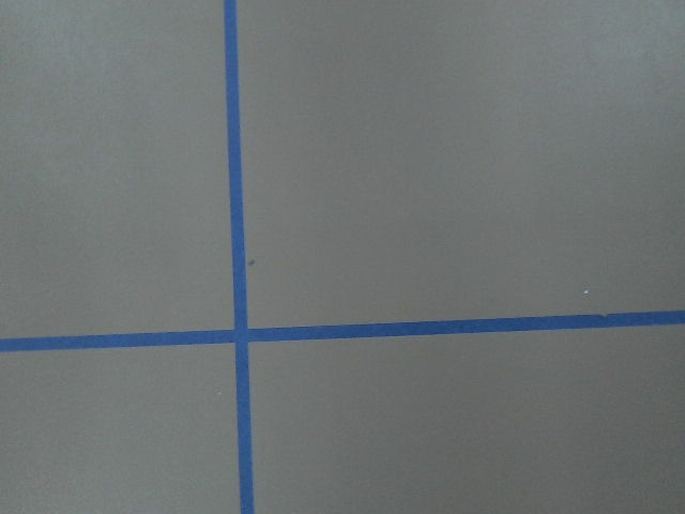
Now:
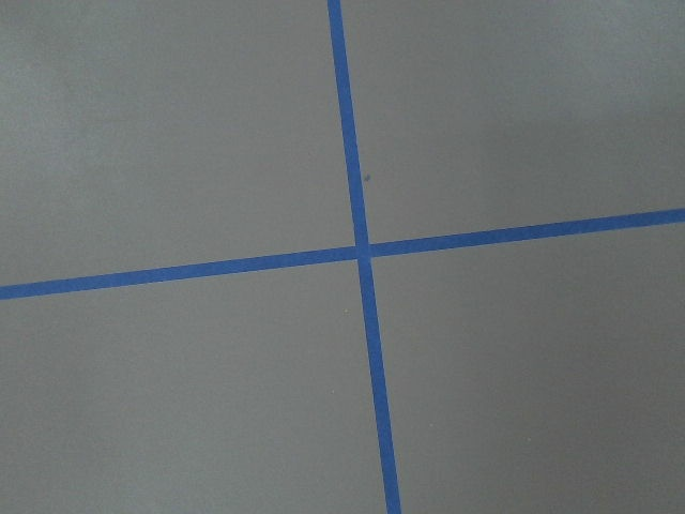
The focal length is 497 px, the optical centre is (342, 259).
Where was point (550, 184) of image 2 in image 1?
[428, 281]
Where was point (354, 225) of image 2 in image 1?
[235, 308]
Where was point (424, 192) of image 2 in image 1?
[305, 280]
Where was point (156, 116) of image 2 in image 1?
[53, 188]
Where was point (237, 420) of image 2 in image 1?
[107, 491]
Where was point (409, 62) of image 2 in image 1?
[300, 151]
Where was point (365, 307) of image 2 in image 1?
[239, 390]
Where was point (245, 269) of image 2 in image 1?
[126, 344]
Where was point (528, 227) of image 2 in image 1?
[403, 322]
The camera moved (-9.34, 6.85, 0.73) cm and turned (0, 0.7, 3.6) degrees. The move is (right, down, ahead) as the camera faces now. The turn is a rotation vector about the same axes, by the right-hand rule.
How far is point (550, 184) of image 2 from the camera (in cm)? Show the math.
In image 1: (428, 281)
Lens distortion: small
Without the rotation = (428, 281) rotated by (0, -0.7, -3.6) degrees = (423, 276)
Disparity in x = 423 - 550 = -127 px
Pixels from centre = 423 - 342 = 81 px
Depth = (focal length * move right - pixels from centre * move ahead) / disparity = (497 * (-9.34) - 81 * 0.73) / (-127) = (-4641.98 - 59.13) / (-127) = -4701.11 / (-127) = 37.0 cm
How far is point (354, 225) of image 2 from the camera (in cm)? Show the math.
In image 1: (235, 308)
Lens distortion: small
Without the rotation = (235, 308) rotated by (0, -0.7, -3.6) degrees = (232, 315)
Disparity in x = 232 - 354 = -122 px
Pixels from centre = 232 - 342 = -110 px
Depth = (focal length * move right - pixels from centre * move ahead) / disparity = (497 * (-9.34) - (-110) * 0.73) / (-122) = (-4641.98 - (-80.3)) / (-122) = -4561.68 / (-122) = 37.4 cm
